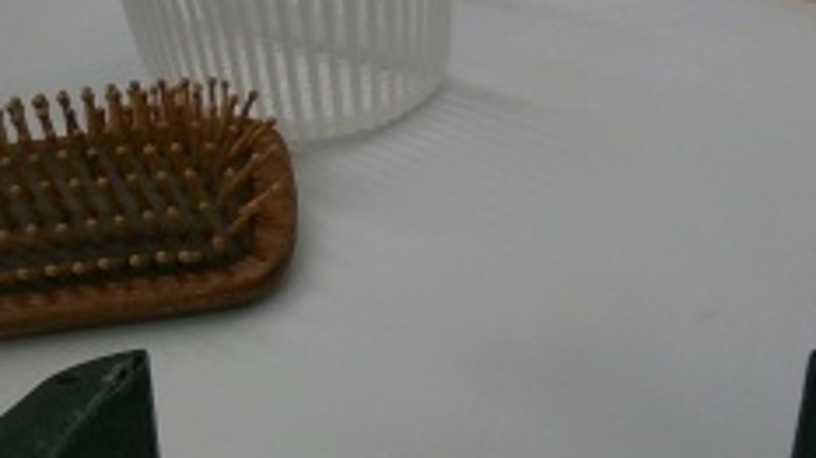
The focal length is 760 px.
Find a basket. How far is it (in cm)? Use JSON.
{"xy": [285, 12], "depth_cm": 24.7}
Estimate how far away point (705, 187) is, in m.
0.251
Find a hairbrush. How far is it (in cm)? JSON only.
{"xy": [75, 215], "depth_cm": 22.9}
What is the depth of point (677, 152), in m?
0.267
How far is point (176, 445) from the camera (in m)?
0.191
